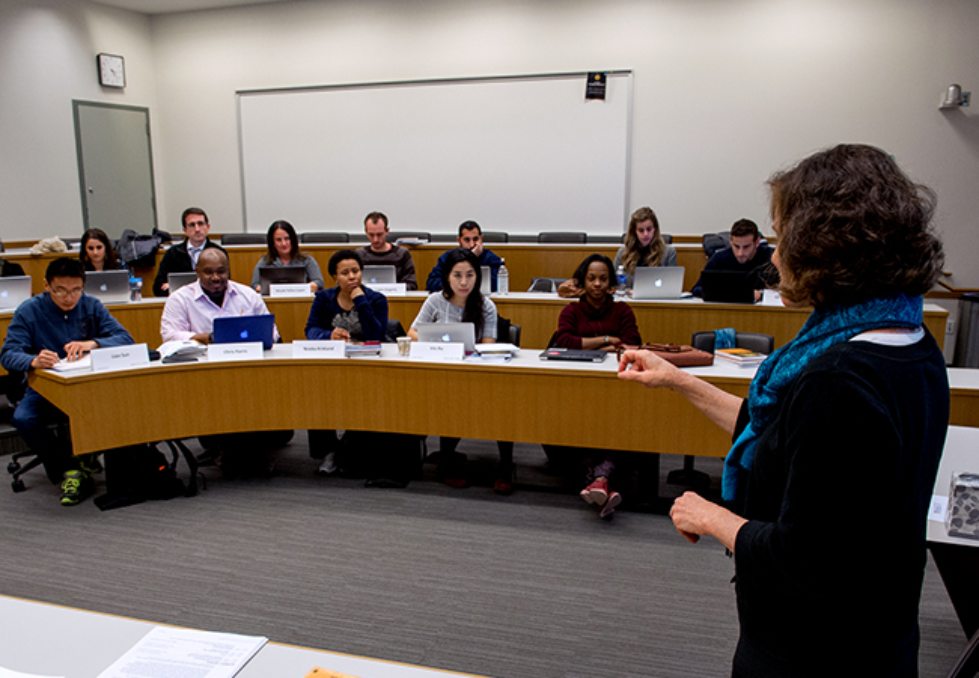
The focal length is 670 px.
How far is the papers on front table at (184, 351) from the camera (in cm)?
330.1
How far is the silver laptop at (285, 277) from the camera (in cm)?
510.9
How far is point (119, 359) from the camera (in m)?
3.117
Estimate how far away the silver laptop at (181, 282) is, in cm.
459.4
